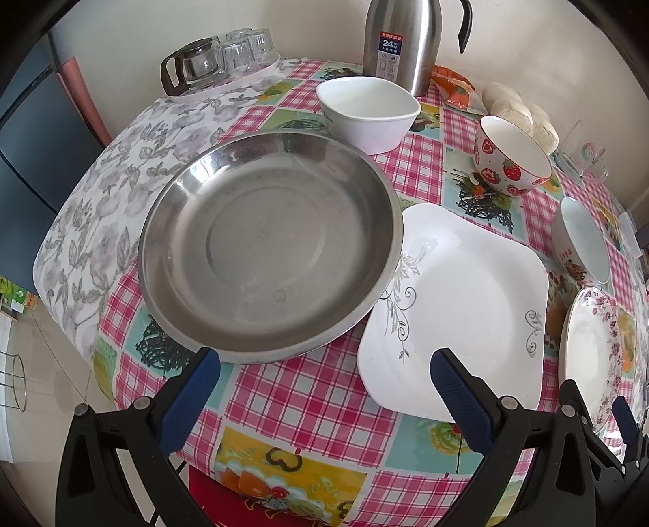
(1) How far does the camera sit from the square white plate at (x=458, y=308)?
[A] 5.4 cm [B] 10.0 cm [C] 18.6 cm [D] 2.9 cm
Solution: [C] 18.6 cm
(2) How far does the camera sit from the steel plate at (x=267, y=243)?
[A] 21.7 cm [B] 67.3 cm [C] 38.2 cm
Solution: [A] 21.7 cm
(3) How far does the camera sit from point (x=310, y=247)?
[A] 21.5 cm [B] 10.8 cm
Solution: [A] 21.5 cm
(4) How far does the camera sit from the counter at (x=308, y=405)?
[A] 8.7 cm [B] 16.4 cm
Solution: [B] 16.4 cm
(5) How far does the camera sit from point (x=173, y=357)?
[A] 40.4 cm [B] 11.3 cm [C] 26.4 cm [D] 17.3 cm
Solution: [D] 17.3 cm
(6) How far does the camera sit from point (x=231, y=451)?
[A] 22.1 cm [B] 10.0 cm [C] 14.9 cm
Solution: [C] 14.9 cm
